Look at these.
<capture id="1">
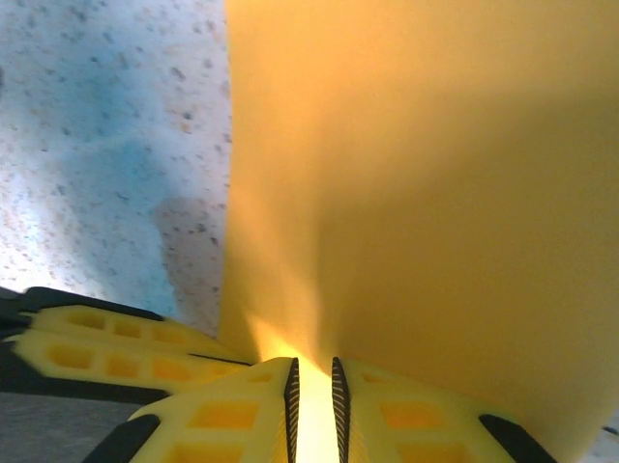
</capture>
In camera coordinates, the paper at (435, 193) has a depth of 74 millimeters.
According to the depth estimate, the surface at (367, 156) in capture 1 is 79 millimeters from the camera.
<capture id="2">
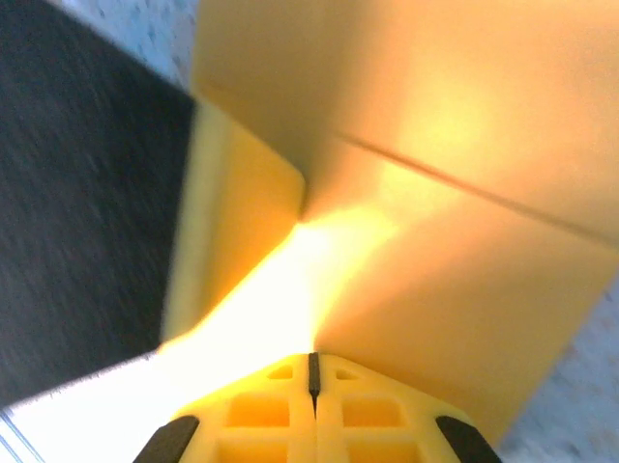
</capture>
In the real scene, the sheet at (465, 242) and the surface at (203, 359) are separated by 87 millimeters, point to point.
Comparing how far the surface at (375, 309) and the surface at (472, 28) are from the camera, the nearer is the surface at (472, 28).
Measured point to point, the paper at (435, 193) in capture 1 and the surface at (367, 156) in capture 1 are 16 millimeters apart.
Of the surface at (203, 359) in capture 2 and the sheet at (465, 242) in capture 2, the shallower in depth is the sheet at (465, 242) in capture 2.
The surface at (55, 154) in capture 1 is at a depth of 142 millimeters.
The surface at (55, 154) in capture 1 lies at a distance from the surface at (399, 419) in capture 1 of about 150 millimeters.
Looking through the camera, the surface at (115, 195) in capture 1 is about 130 millimeters away.
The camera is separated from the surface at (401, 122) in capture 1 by 73 millimeters.
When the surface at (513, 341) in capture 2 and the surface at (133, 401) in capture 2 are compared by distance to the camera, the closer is the surface at (513, 341) in capture 2.
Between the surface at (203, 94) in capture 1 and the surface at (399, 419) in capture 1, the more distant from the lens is the surface at (203, 94) in capture 1.
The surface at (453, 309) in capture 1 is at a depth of 80 millimeters.
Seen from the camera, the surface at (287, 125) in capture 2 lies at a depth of 82 millimeters.
